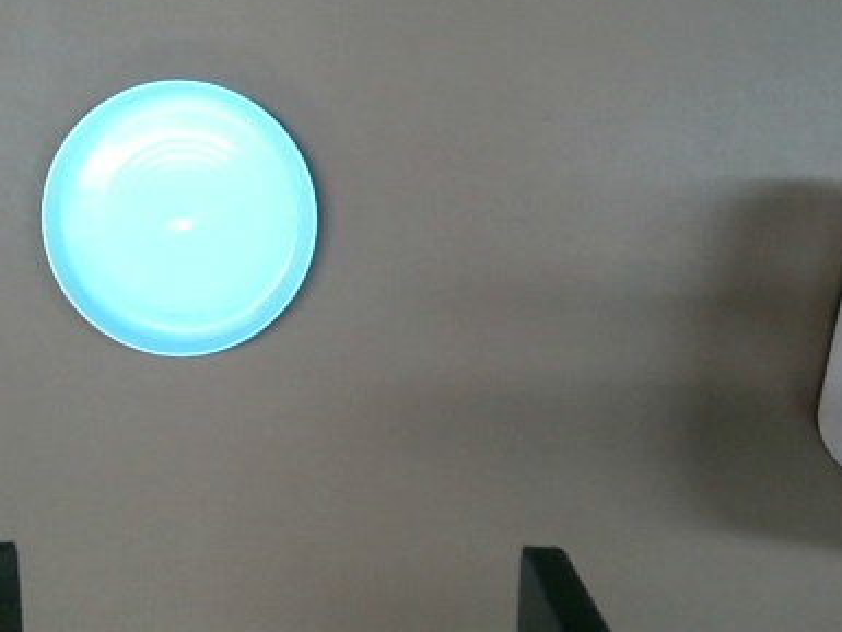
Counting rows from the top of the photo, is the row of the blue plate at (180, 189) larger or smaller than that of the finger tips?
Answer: smaller
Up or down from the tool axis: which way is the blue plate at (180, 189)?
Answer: up
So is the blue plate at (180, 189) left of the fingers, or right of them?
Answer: left
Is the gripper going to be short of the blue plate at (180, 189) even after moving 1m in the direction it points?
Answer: no
